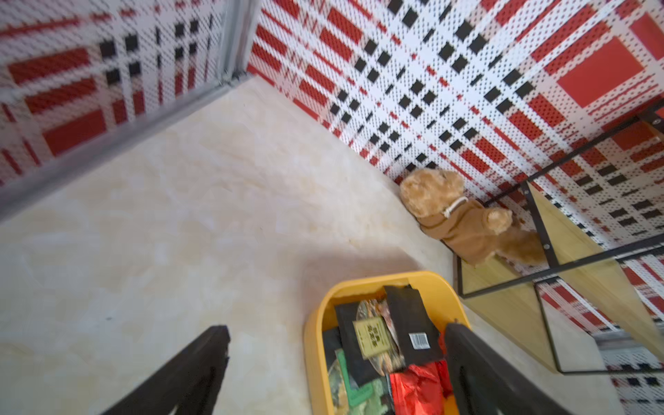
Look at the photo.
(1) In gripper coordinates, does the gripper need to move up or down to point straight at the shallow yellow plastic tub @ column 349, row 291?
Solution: Down.
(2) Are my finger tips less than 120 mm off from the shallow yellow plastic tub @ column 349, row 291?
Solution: No.
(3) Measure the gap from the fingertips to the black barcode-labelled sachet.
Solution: 256 mm.
